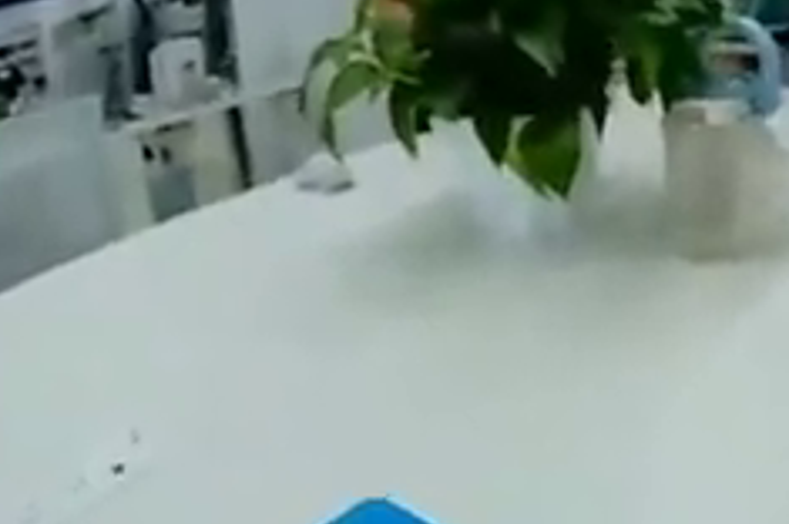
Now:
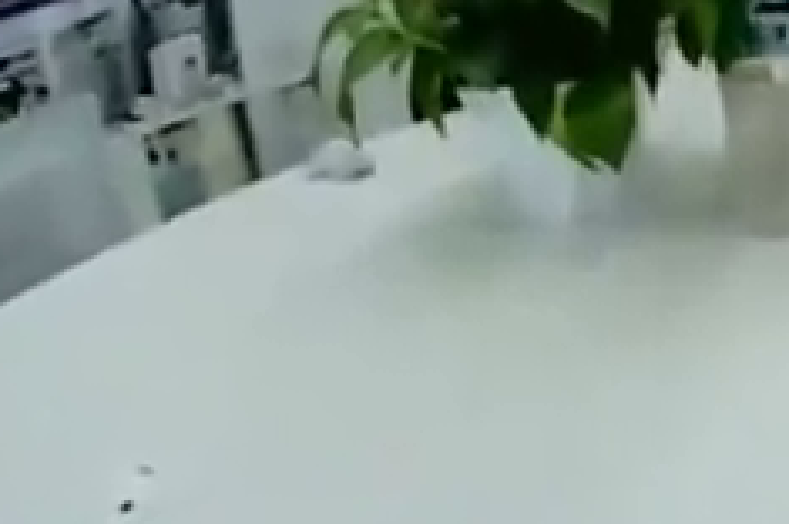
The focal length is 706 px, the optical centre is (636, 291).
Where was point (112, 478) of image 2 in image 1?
[106, 442]
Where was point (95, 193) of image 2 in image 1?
[92, 189]
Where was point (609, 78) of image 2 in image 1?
[559, 116]
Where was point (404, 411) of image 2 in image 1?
[360, 399]
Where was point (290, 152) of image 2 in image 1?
[278, 161]
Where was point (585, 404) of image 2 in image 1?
[512, 401]
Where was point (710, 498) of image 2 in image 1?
[602, 482]
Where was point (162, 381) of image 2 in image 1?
[153, 366]
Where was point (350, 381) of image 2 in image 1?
[317, 373]
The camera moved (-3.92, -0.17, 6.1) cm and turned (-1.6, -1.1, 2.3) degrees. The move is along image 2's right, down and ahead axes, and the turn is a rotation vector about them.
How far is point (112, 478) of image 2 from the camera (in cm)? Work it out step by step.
Same point in image 1: (106, 442)
Lens distortion: too large to triangulate
Depth ≈ 32.3 cm
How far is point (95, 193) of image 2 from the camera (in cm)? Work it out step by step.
Same point in image 1: (92, 189)
Lens distortion: too large to triangulate
Depth ≈ 109.5 cm
